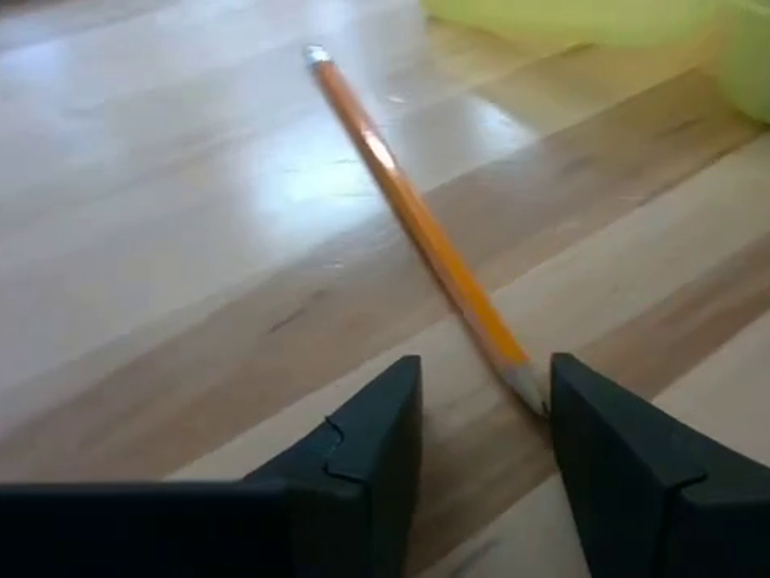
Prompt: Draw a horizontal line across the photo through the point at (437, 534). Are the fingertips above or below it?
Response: above

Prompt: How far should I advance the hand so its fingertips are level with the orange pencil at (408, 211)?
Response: roughly 3.4 cm

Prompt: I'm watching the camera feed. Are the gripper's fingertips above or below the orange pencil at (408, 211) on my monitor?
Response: below

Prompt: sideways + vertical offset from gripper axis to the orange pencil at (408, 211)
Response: 1.9 cm left, 3.0 cm up

